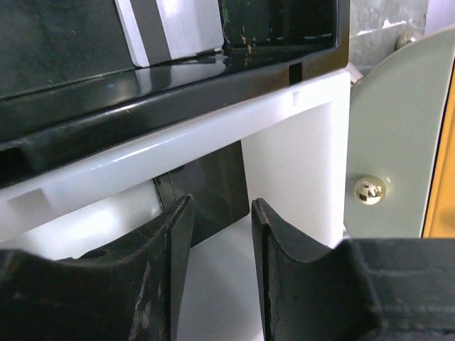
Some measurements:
**Is the dark card seen at (202, 192) inside 4.9 cm of the manipulator's finger tips?
(A) No
(B) Yes**
B

